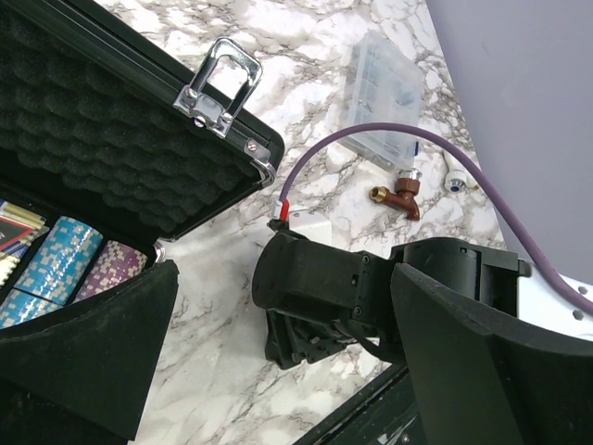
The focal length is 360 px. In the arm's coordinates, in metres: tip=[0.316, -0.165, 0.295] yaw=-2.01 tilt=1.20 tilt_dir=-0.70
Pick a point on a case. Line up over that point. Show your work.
Case: at (120, 141)
Spot straight below the gripper: (144, 301)
Gap right in the image ≈ -0.056 m
Gap up in the image ≈ 0.093 m
Image right, in the arm's axes = (cos(yaw), sin(yaw)) = (cos(-2.01), sin(-2.01)) = (-0.425, -0.905)
Image up, in the arm's axes = (-sin(yaw), cos(yaw)) = (0.905, -0.425)
Move = gap right × image right + gap up × image up = -0.056 × (-0.425, -0.905) + 0.093 × (0.905, -0.425) = (0.108, 0.011) m
New position = tip + move = (0.316, -0.165) + (0.108, 0.011) = (0.424, -0.154) m
Length of the move = √(0.108² + 0.011²) = 0.109 m
Lined up before moving (within 0.02 m)? 0.109 ≥ 0.02, so no
